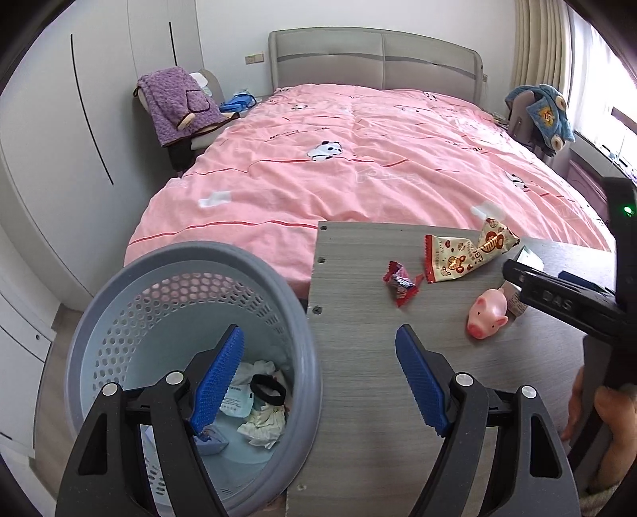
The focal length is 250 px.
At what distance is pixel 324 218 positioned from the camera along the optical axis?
17.09 inches

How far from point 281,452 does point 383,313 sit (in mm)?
138

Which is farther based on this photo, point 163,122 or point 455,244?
point 163,122

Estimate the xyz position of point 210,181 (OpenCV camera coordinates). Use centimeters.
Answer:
(-26.2, -21.6, 52.1)

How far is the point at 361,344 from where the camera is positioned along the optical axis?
0.187 meters

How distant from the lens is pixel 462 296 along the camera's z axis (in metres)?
0.209

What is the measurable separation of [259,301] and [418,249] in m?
0.175

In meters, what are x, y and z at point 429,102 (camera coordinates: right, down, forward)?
(0.782, -1.200, 1.303)

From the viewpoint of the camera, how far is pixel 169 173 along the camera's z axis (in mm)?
1374

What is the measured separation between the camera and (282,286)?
190mm

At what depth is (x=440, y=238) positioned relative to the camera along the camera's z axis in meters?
0.226

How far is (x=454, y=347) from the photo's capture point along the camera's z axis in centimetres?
17.7

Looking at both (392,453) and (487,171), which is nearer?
(392,453)

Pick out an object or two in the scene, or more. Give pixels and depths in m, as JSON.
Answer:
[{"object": "purple garment", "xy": [175, 103], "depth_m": 0.866}, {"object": "cream snack wrapper", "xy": [466, 255], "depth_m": 0.219}, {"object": "small red candy wrapper", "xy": [402, 284], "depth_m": 0.196}, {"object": "pink quilt", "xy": [358, 159], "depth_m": 0.538}, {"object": "grey table", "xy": [358, 358], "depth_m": 0.180}, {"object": "pink pig toy", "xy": [488, 312], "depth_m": 0.166}]

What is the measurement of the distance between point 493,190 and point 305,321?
53.5cm

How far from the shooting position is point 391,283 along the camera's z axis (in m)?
0.216

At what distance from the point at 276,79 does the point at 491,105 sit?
6.515 feet

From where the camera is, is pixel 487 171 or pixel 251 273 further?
pixel 487 171
